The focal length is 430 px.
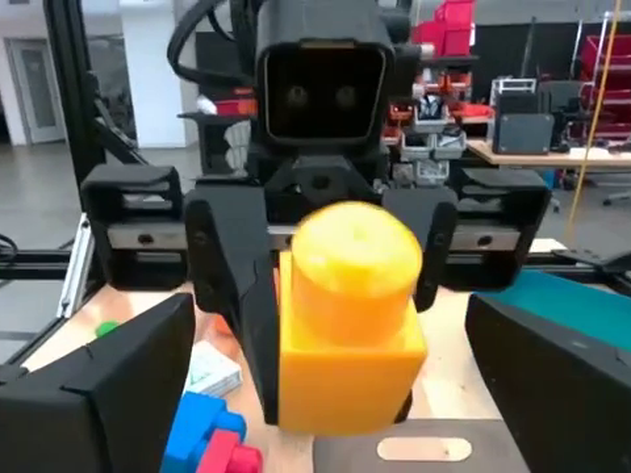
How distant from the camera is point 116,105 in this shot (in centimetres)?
477.7

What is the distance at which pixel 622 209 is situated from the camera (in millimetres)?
3559

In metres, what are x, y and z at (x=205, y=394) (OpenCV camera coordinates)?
(-0.092, 0.132, 0.347)

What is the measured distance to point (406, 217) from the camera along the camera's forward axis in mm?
155

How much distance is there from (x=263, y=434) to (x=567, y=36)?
5075 millimetres

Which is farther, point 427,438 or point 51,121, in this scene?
point 51,121

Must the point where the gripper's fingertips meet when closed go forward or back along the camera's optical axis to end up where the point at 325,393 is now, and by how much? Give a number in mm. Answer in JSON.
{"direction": "back", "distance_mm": 18}

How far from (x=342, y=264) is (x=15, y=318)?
257.5 cm

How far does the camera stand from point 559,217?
326.8 cm

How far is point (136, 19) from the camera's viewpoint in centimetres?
440.2

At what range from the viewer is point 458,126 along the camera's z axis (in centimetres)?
208.2

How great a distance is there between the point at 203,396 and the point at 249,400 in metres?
0.055

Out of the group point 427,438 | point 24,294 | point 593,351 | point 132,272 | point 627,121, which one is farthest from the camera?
point 627,121

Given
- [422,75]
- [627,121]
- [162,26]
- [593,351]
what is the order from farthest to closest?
[162,26] > [627,121] > [422,75] > [593,351]

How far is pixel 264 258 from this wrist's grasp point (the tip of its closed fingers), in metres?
0.037

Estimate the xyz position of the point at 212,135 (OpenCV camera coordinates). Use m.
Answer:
(-0.878, -0.852, 3.551)

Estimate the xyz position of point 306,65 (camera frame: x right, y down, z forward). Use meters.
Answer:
(-0.003, -0.064, 0.157)

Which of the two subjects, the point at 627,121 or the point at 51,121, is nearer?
the point at 627,121

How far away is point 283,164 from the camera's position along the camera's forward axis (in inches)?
7.15

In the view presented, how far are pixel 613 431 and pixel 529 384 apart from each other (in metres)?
0.019

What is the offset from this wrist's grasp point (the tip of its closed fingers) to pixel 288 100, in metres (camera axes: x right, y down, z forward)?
(-0.015, -0.073, 0.058)

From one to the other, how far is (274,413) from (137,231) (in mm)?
101

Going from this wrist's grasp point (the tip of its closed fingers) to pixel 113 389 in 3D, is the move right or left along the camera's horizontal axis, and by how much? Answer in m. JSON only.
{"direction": "left", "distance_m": 0.037}

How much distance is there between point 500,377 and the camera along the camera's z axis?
0.306 ft

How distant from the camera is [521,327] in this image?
0.283 feet

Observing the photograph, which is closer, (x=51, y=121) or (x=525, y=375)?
(x=525, y=375)

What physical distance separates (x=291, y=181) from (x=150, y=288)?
0.078m
